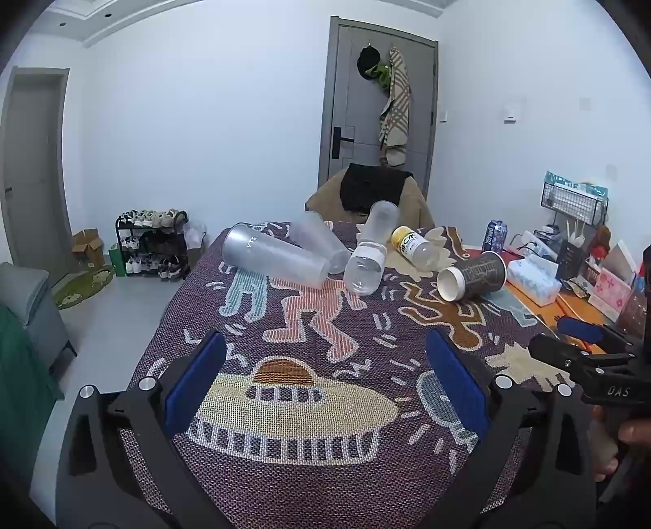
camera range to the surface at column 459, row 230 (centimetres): 151.3
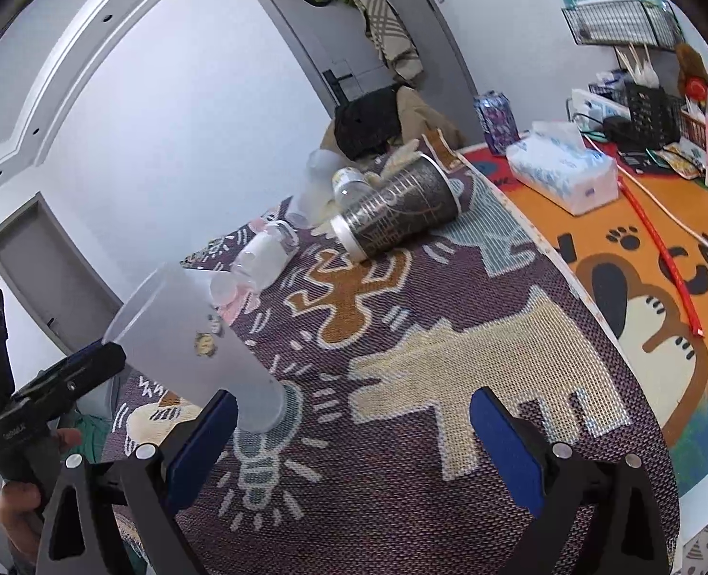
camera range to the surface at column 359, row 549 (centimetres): 12.6
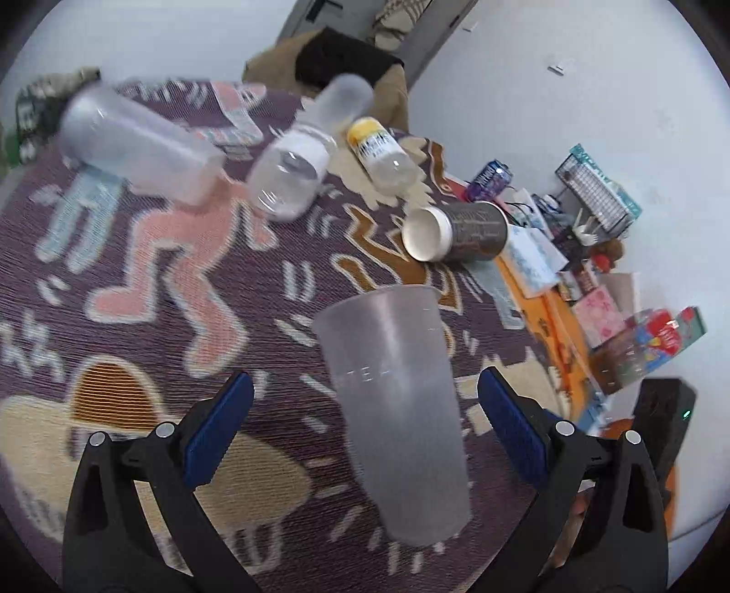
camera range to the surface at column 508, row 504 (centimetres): 19.3
